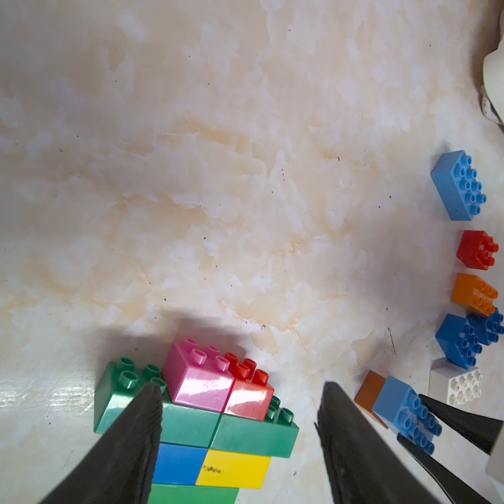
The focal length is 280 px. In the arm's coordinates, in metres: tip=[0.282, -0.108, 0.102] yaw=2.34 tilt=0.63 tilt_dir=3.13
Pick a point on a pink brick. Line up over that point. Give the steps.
Pink brick: at (202, 379)
Spot straight below the gripper: (171, 323)
Error right in the image ≈ 0.009 m
Error up in the image ≈ -0.022 m
Image right, in the arm's axes = (cos(yaw), sin(yaw)) = (cos(2.34), sin(2.34)) = (-0.696, 0.718)
Image up, in the arm's axes = (-sin(yaw), cos(yaw)) = (-0.718, -0.696)
Move = error right × image right + error up × image up = 0.009 × (-0.696, 0.718) + (-0.022) × (-0.718, -0.696) = (0.010, 0.022) m
Target = tip + move = (0.282, -0.108) + (0.010, 0.022) = (0.292, -0.086) m
Distance to move = √(0.010² + 0.022²) = 0.024 m
Lined up to begin with (within 0.02 m)? 0.024 ≥ 0.02, so no
